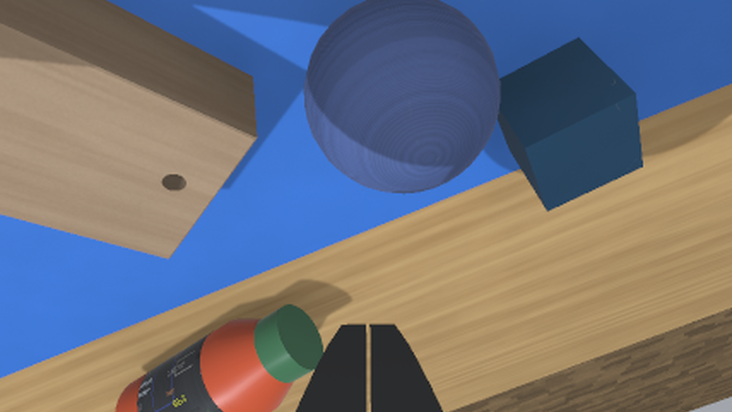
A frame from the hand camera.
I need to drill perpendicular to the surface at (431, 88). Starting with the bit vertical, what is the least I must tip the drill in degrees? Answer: 36
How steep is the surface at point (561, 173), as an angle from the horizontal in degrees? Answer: 0
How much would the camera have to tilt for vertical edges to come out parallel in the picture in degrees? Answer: 43
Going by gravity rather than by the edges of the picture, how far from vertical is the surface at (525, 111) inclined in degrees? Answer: 0
